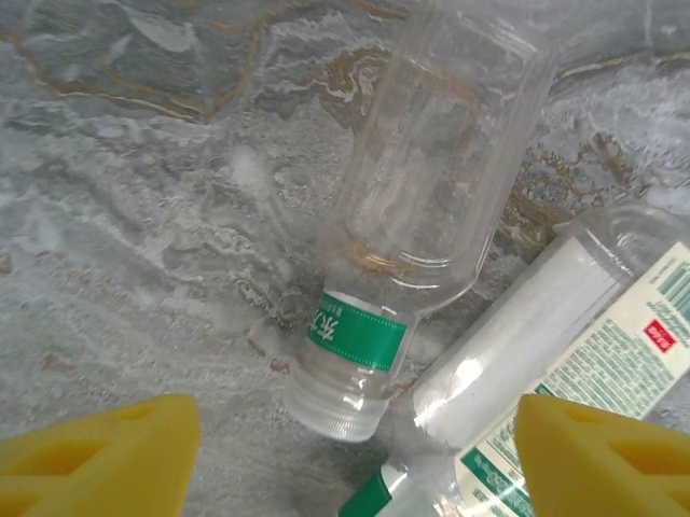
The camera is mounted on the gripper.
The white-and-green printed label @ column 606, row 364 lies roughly 100 mm from the fingertips.
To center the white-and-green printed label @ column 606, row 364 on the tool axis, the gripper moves 86 mm to the right and 23 mm down.
